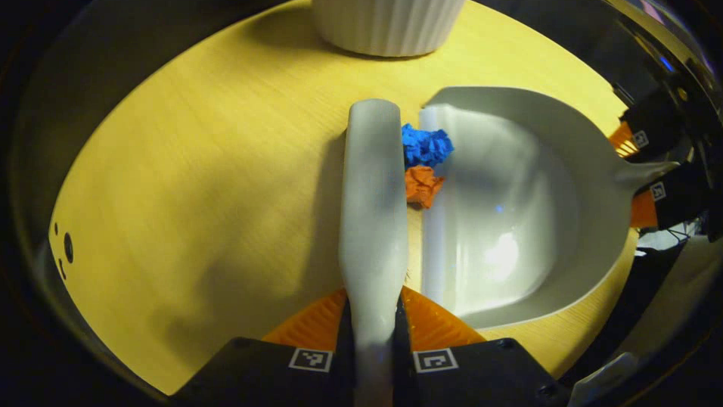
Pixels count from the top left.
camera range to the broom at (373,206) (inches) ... 4.9
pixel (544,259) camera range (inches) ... 6.2
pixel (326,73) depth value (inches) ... 8.5
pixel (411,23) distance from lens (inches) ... 6.7
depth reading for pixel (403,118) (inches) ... 7.9
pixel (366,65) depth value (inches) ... 8.8
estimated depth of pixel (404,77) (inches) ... 8.6
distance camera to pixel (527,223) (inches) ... 6.7
